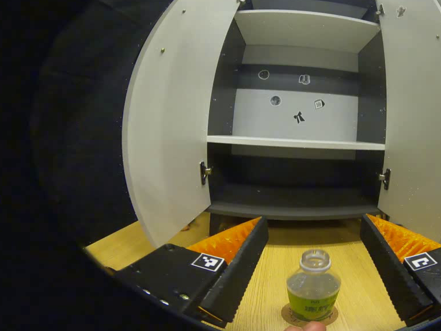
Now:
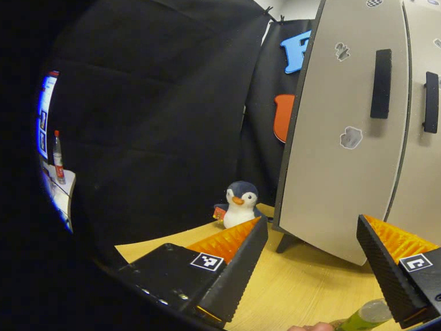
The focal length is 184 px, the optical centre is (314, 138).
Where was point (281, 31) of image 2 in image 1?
hidden
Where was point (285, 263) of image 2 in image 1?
hidden
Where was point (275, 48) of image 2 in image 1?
hidden
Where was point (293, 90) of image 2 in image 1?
hidden
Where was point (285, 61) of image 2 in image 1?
hidden
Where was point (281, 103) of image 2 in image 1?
hidden
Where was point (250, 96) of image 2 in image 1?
hidden
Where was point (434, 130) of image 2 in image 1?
moved
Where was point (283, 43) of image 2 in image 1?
hidden
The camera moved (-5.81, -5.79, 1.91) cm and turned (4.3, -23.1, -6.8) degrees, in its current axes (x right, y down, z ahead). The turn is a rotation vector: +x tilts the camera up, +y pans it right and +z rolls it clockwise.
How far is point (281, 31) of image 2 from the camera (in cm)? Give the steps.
In image 1: hidden, so can't triangulate
Depth by eye ≈ 110.2 cm
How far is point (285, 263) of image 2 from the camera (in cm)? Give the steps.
In image 1: hidden, so can't triangulate
Depth by eye ≈ 38.9 cm
